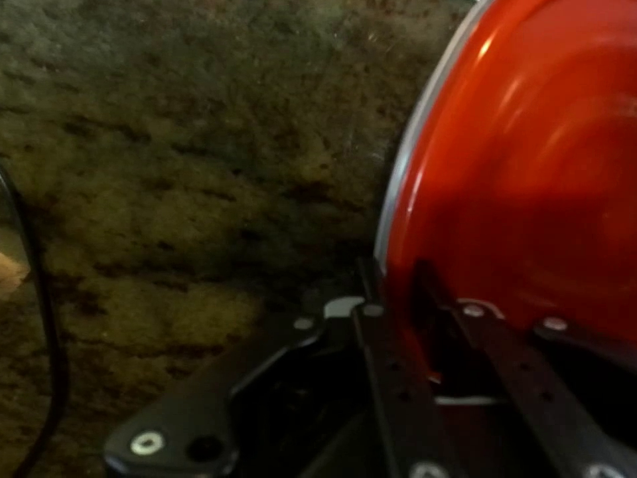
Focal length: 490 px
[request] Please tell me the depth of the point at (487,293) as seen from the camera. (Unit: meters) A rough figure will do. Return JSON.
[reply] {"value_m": 0.18}
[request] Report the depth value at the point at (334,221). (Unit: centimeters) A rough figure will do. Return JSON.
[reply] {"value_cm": 25}
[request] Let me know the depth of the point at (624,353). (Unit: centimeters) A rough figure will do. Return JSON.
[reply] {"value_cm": 11}
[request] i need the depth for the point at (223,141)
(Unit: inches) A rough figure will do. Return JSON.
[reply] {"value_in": 9}
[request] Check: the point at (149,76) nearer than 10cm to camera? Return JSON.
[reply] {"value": false}
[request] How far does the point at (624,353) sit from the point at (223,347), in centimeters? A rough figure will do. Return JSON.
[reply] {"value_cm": 20}
